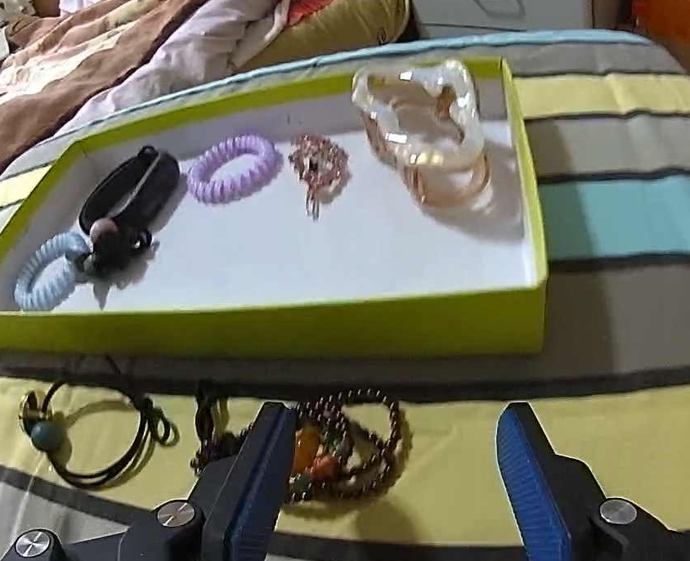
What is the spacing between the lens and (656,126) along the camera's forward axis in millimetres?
212

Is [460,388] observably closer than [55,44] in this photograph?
Yes

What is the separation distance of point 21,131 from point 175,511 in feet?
2.494

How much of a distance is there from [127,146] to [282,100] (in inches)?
4.49

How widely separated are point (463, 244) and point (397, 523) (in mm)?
107

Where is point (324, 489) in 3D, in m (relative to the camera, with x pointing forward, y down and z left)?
(0.135, 0.059, 0.007)

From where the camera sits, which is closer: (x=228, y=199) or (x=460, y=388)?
(x=460, y=388)

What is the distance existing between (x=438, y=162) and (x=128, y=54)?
825mm

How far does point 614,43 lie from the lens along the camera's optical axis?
0.283 m

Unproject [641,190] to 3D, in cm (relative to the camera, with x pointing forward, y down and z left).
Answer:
(18.6, -3.9, -12.5)

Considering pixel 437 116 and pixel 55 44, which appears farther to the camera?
pixel 55 44

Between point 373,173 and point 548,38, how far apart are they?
189 millimetres

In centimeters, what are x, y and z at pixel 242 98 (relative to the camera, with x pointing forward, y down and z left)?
(26.7, -10.2, 5.9)

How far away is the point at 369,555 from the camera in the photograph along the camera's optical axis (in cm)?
12.3

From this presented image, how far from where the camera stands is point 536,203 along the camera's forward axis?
149 millimetres

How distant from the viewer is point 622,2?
2.880 feet

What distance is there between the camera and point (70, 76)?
0.826m

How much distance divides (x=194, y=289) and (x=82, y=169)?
17.1 centimetres

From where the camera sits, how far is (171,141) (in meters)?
0.290

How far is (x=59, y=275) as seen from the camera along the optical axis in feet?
0.772

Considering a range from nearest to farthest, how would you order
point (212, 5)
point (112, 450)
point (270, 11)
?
point (112, 450) → point (212, 5) → point (270, 11)

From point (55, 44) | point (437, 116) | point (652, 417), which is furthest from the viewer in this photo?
point (55, 44)

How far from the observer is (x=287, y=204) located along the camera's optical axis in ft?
0.764
